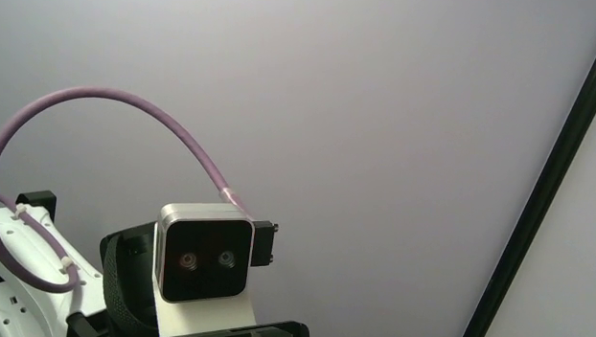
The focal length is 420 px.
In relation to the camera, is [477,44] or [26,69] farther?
[477,44]

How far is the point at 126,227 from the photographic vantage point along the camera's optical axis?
25.91 inches

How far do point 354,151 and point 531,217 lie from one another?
418 mm

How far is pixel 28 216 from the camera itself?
388mm

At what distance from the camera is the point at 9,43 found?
1.758ft

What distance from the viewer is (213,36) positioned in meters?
0.60

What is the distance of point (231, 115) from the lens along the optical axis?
64.0cm

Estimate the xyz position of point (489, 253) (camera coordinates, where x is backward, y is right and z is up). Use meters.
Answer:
(-0.876, 0.404, -0.180)

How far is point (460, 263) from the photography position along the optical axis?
34.07 inches

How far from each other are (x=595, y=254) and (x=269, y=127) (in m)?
0.62

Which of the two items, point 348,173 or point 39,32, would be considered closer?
point 39,32

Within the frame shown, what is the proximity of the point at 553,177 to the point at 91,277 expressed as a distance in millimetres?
823

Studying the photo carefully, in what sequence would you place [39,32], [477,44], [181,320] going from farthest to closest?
[477,44]
[39,32]
[181,320]

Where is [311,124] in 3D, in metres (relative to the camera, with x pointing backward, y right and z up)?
(-0.678, 0.022, 0.070)

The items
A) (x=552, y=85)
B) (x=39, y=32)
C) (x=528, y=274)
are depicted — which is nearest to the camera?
(x=39, y=32)

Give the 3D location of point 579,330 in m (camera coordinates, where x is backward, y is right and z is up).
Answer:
(-0.738, 0.507, -0.293)

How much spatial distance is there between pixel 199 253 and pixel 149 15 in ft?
1.56

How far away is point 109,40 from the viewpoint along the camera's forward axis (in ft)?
1.85

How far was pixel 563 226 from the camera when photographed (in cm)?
79.5

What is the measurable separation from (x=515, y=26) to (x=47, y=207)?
74.4 cm

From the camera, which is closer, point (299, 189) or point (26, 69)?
point (26, 69)

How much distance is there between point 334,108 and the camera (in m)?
0.68

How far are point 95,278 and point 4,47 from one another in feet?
1.24
